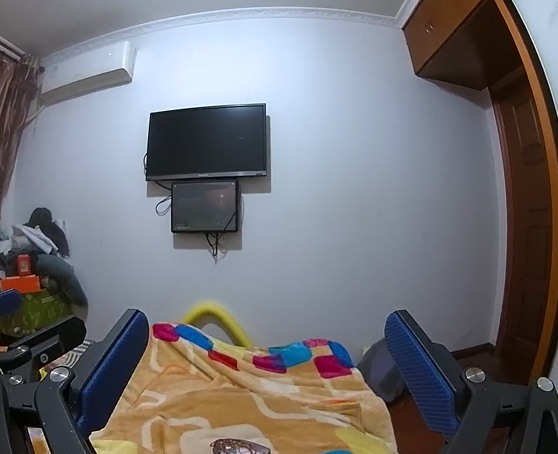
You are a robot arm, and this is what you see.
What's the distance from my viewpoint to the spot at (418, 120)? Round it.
1.7 m
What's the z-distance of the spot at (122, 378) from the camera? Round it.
0.1 m
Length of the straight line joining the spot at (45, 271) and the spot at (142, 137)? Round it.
1.0 m
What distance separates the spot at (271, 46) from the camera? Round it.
1.7 m
